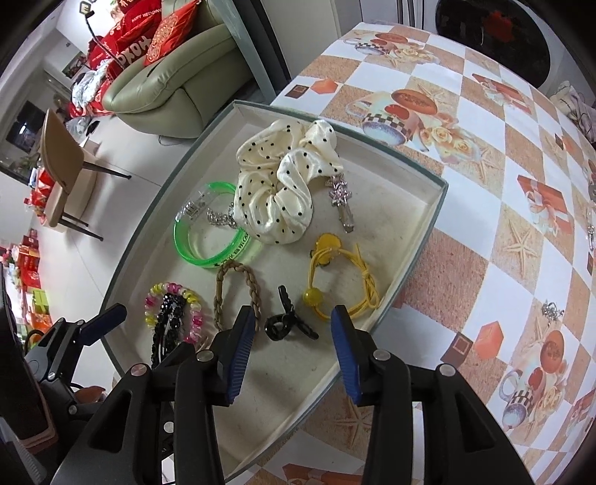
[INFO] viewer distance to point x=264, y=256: 17.7 cm
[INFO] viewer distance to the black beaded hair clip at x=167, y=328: 17.6 cm
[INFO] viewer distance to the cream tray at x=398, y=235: 15.8 cm
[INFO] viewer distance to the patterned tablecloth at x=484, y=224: 14.1 cm
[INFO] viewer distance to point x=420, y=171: 13.5 cm
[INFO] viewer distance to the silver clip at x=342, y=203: 16.5 cm
